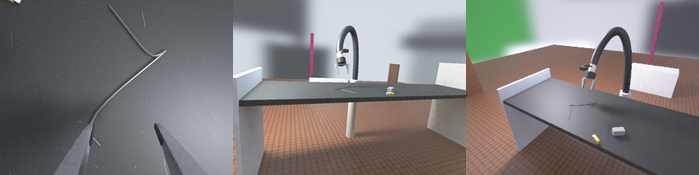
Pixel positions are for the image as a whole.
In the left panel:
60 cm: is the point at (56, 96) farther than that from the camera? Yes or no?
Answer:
no
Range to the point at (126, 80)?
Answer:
26.4 cm
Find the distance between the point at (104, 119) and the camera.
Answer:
25.7 cm
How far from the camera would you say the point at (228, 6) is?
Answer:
26.7 cm
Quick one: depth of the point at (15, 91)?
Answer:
28.1 cm
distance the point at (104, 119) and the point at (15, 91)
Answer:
20.2 cm
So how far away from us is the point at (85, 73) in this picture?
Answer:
27.3 cm
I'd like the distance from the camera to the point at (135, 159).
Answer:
24.3 cm
